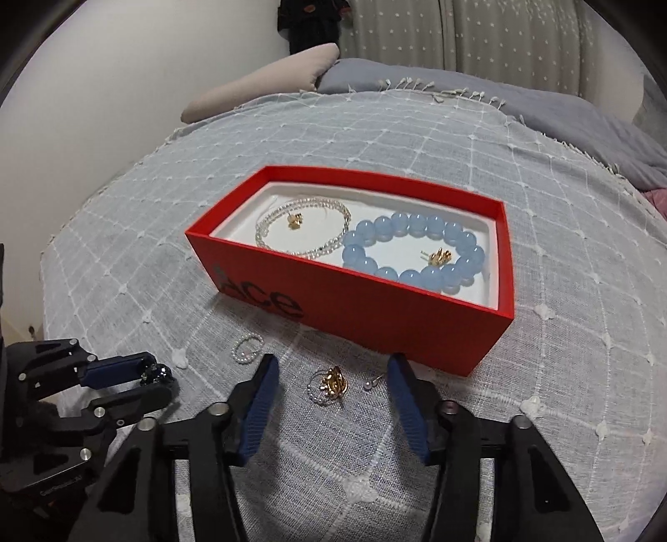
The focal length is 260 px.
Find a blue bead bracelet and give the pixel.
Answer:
(413, 246)

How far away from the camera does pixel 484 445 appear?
61 mm

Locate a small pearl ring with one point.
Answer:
[247, 348]

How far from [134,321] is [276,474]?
0.180 meters

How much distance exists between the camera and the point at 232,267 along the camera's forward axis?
0.141 m

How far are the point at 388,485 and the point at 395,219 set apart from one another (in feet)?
0.464

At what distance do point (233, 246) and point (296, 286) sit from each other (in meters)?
0.039

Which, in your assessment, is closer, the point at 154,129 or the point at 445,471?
the point at 445,471

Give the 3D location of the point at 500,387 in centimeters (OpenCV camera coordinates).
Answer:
(9.0, 5.0, 11.3)

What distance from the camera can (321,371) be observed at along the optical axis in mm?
137

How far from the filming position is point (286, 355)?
145 mm

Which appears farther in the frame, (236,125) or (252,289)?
(236,125)

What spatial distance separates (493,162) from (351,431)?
14.47 inches

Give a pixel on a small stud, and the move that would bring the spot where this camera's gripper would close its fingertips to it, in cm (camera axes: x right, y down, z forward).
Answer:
[373, 382], offset (2.0, 1.0, 0.0)

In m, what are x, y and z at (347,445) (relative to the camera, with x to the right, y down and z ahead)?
(0.006, 0.073, 0.110)

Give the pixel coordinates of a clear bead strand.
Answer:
[304, 229]

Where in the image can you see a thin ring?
(313, 397)

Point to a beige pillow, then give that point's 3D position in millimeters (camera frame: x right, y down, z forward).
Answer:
(271, 84), at (-215, -720, 643)

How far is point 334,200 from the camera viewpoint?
0.172 meters

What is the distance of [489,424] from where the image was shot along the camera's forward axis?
0.069 m

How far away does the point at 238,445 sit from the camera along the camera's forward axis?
6.4cm

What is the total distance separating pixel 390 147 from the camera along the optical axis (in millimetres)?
307

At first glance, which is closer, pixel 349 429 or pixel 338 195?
pixel 349 429
